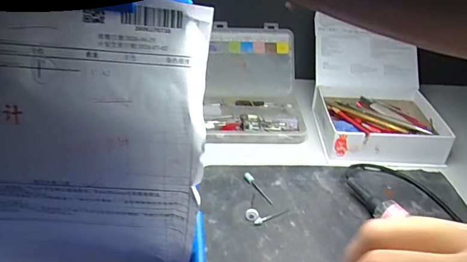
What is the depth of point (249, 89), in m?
0.521
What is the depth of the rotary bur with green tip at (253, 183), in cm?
43.0
